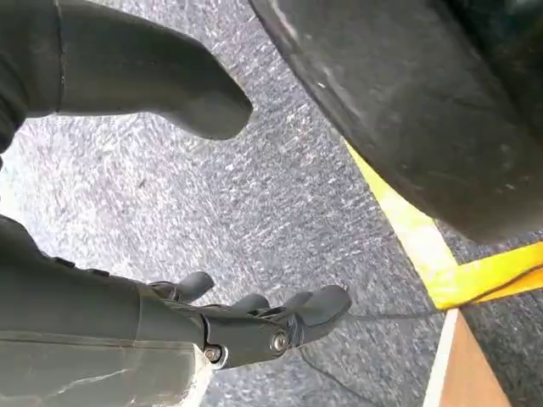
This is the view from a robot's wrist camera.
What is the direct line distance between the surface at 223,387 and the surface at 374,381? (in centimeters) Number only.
42

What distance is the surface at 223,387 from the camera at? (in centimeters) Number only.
95

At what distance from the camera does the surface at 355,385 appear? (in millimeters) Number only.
749

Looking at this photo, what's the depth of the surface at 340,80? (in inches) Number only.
2

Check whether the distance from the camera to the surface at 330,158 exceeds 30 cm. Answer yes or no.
yes

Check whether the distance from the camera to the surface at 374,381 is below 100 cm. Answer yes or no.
yes

